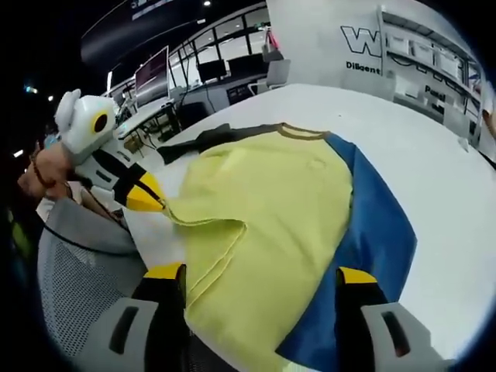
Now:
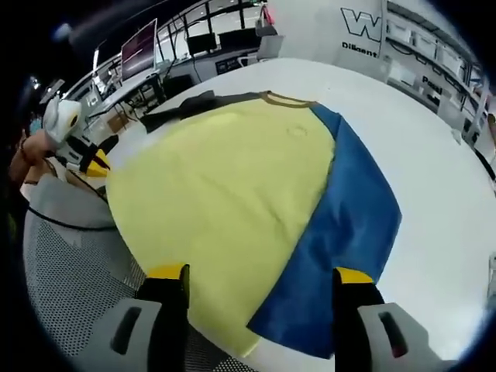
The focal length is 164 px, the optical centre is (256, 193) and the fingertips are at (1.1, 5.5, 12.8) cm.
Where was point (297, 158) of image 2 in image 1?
[318, 193]
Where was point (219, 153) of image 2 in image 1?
[240, 190]
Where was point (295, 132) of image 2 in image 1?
[314, 166]
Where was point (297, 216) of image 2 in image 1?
[324, 250]
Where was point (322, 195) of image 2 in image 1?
[346, 229]
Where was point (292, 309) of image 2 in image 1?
[319, 335]
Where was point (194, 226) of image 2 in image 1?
[222, 260]
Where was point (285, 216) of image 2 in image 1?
[312, 251]
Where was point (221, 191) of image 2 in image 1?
[247, 227]
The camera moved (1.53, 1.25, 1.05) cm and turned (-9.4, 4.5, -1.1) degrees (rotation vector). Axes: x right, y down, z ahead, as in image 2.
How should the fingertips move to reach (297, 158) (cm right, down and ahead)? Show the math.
Same point in image 1: (318, 193)
Lens distortion: small
Corrected for the turn = (318, 193) rotated by (9.4, -4.5, 1.1) degrees = (305, 167)
Parallax in y = 167 - 158 = 9 px, too small to triangulate
Depth by eye ~ 21.7 cm
Right of the camera ~ 5.7 cm
Down from the camera ~ -4.8 cm
Offset = (right, down, depth) - fingertips = (5.7, -4.8, 21.7) - (1.1, 5.5, 12.8) = (4.6, -10.3, 8.9) cm
Would closing now pinch that exact spot? no
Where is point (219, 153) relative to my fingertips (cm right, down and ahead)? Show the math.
Same point in image 1: (240, 190)
Lens distortion: small
Corrected for the turn = (240, 190) rotated by (9.4, -4.5, 1.1) degrees = (227, 162)
Parallax in y = 162 - 153 = 9 px, too small to triangulate
Depth by eye ~ 23.7 cm
Right of the camera ~ -5.6 cm
Down from the camera ~ -5.9 cm
Offset = (right, down, depth) - fingertips = (-5.6, -5.9, 23.7) - (1.1, 5.5, 12.8) = (-6.7, -11.4, 10.9) cm
Would closing now pinch that exact spot? no
